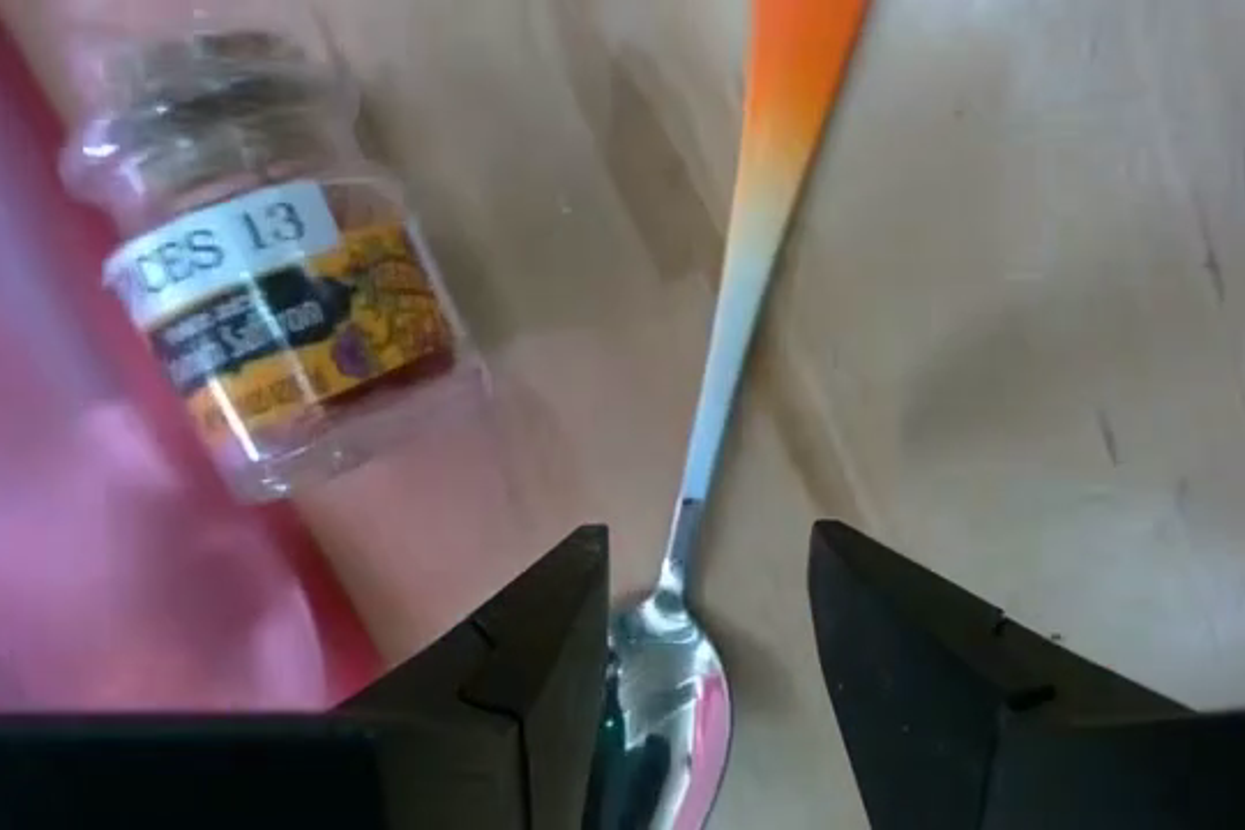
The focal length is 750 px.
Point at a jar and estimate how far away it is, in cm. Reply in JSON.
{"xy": [270, 275], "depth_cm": 9.0}
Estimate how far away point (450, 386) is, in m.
0.106
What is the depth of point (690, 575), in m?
0.131
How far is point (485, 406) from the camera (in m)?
0.132
